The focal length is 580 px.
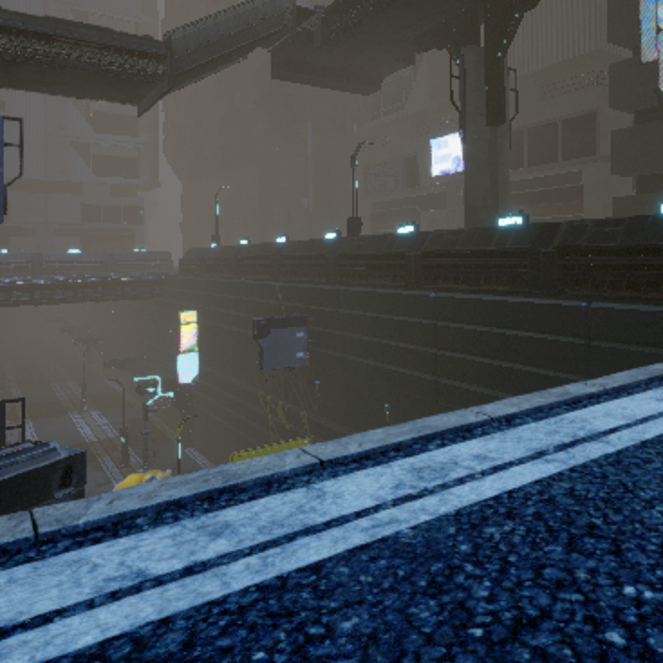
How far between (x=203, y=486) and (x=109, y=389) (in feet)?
216

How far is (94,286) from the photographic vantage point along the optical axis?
45902mm

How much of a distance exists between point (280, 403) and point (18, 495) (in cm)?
1864

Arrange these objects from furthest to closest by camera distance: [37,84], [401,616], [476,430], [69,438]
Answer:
[69,438] → [37,84] → [476,430] → [401,616]

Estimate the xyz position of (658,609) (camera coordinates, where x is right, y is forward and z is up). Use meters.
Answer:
(0.99, 1.77, -0.83)

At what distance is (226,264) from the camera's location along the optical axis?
38.2 metres

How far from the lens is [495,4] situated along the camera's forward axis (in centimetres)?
1974

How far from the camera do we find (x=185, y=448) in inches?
1723

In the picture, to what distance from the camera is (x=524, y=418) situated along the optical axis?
386cm

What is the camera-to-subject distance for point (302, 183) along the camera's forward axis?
59260mm

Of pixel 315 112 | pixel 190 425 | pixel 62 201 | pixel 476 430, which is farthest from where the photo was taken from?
pixel 62 201

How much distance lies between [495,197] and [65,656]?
21906 mm

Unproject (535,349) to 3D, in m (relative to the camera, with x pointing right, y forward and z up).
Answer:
(5.60, 15.43, -0.46)

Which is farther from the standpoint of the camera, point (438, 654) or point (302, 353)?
point (302, 353)

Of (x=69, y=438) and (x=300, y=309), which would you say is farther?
(x=69, y=438)

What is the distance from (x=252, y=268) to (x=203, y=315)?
789 cm

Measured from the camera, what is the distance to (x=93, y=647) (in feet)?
6.11

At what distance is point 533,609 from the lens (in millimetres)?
1828

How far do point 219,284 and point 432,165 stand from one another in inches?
683

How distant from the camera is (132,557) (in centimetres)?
236

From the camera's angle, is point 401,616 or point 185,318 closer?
point 401,616

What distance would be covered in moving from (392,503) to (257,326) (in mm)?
22754

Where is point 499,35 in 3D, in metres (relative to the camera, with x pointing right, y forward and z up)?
(6.29, 19.77, 11.14)
